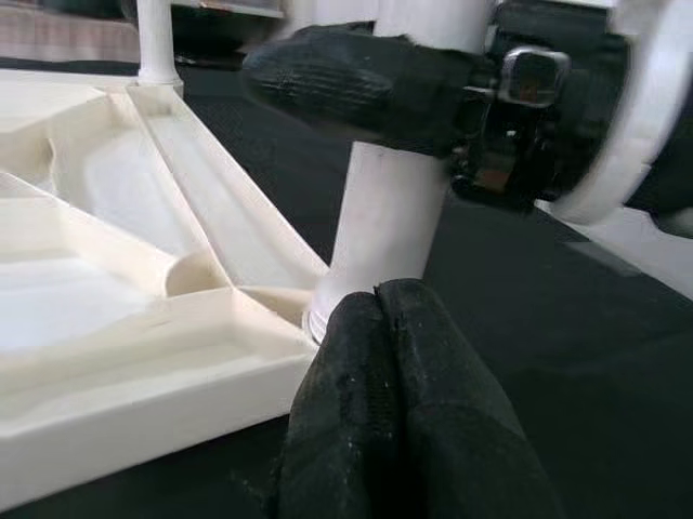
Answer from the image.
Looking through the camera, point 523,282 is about 33.6cm away.
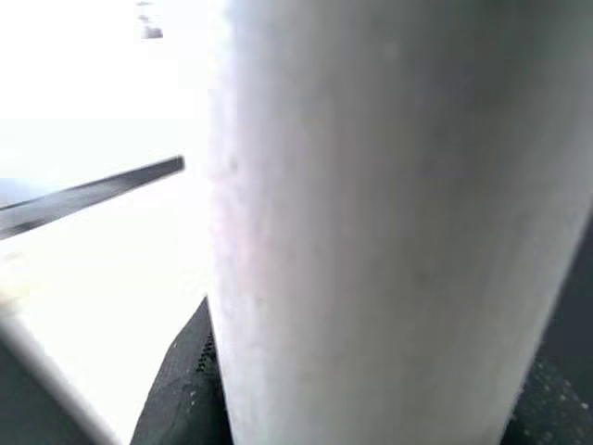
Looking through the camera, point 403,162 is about 4.2cm away.
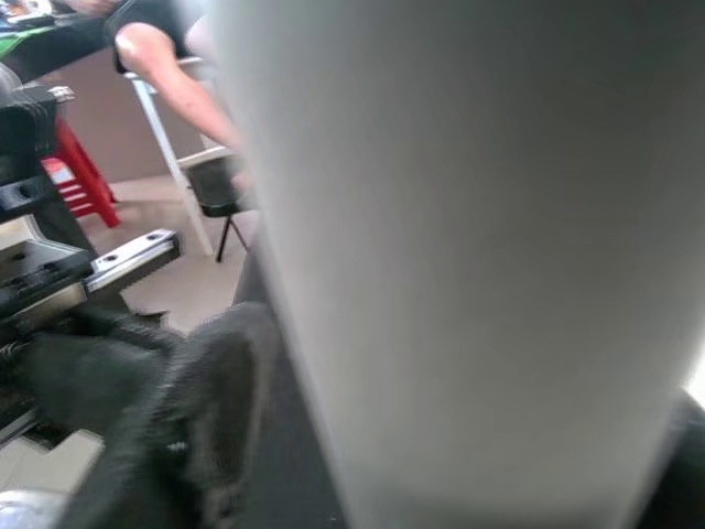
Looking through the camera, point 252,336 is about 7.9cm away.
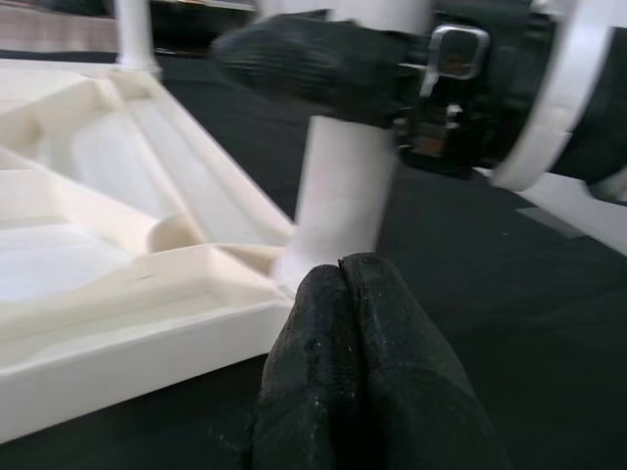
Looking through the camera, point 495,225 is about 35.4cm away.
